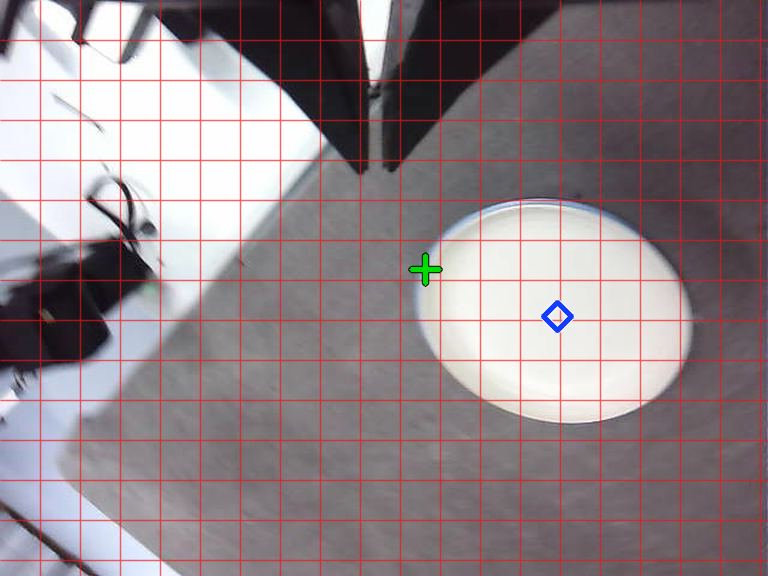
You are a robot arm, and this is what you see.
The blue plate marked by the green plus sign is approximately 22 cm in width.
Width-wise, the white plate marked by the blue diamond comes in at 22 cm.
